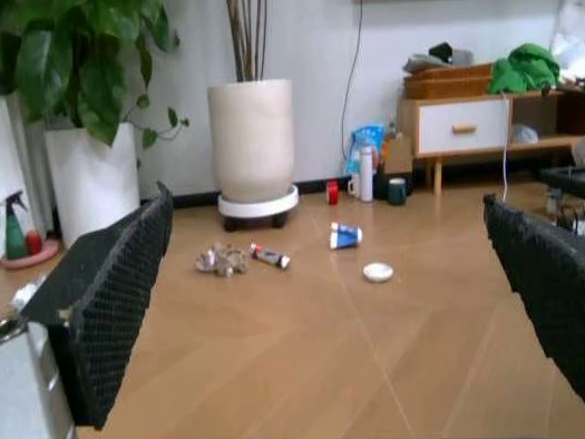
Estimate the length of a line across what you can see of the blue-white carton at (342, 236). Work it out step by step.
True size ≈ 12.4 cm
Endpoints: (330, 236), (362, 236)
Size in the image = 362 − 330 = 32 px
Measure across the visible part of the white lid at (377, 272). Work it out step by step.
True size ≈ 9.8 cm
Endpoints: (362, 272), (393, 272)
Size in the image = 393 − 362 = 31 px
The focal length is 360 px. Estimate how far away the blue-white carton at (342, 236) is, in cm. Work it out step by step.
Depth = focal length × true size / size in the image = 360 × 12.4 / 32 = 139.5 cm
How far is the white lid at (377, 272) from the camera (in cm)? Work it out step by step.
Depth = focal length × true size / size in the image = 360 × 9.8 / 31 = 113.8 cm
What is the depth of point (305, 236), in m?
1.553
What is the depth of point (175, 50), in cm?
200.4
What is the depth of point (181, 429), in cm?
70.3
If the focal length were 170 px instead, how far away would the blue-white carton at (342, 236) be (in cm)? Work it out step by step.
Depth = focal length × true size / size in the image = 170 × 12.4 / 32 = 65.9 cm
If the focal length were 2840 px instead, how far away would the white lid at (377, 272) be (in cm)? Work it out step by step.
Depth = focal length × true size / size in the image = 2840 × 9.8 / 31 = 897.8 cm
